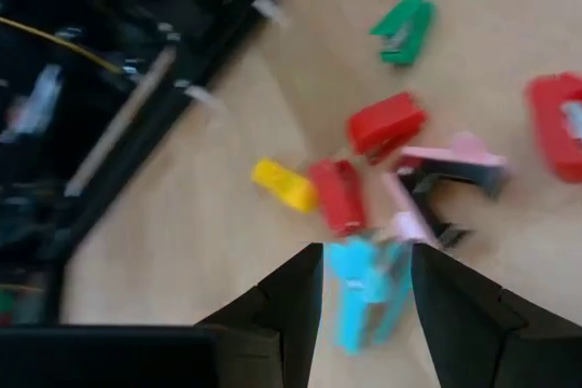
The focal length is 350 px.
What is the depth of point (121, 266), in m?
0.355
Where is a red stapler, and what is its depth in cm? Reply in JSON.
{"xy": [387, 123], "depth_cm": 16.9}
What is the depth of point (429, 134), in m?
0.174
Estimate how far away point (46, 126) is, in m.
1.434
